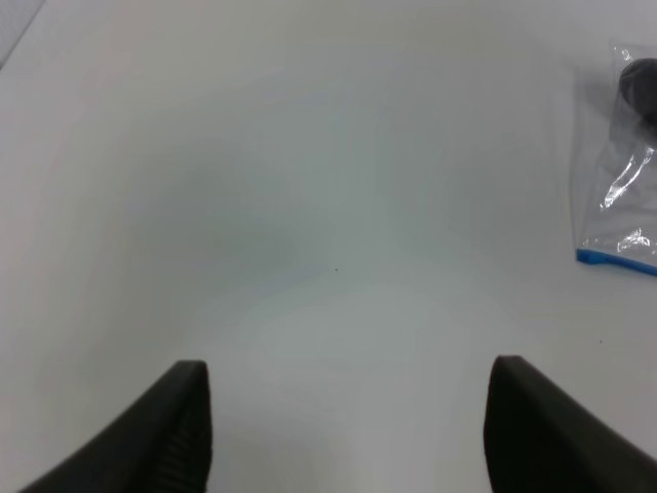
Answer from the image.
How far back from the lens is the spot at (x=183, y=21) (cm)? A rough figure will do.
58 centimetres.
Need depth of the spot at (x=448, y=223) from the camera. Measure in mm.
It's about 448 millimetres away.
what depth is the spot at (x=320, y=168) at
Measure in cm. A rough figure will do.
The depth is 47 centimetres.
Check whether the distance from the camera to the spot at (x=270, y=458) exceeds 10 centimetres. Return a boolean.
true
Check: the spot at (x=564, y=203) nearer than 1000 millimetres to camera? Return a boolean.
true
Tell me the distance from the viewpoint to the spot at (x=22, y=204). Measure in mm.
435 millimetres.
